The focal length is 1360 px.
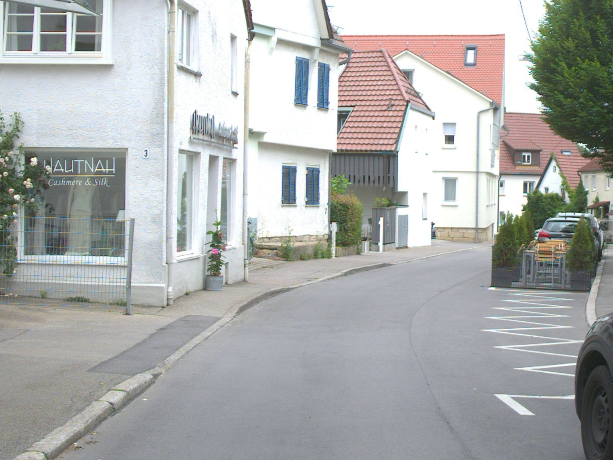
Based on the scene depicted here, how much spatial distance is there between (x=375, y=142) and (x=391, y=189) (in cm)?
267

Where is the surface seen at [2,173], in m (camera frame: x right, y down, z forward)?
(-4.44, -0.82, 19.86)

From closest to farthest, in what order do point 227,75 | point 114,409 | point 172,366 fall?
point 114,409
point 172,366
point 227,75

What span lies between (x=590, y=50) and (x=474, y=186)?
37034mm

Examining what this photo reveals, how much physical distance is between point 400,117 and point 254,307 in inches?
1363

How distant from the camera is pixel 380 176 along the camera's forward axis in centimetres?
5363

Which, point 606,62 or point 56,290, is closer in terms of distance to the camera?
point 56,290

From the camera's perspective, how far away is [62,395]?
10866 mm

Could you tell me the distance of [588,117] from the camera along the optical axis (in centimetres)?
3505

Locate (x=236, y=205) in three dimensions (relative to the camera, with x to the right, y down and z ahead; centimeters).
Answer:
(-134, -48, 2620)

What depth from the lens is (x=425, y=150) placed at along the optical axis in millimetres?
55595

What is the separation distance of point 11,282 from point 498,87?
6031 centimetres

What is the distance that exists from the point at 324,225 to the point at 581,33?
9.27 metres

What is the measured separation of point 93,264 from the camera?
65.9ft

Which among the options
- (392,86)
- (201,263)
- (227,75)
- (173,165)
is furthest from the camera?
(392,86)

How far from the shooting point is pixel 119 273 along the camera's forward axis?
2007cm

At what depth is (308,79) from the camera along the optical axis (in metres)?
37.4

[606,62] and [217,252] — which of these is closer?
[217,252]

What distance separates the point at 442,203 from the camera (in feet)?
196

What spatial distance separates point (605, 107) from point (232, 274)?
1483 centimetres

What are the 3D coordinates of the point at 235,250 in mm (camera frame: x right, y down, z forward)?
(-1197, 341, 22860)

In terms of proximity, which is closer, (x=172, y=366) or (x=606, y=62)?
(x=172, y=366)

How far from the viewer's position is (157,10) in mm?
19899
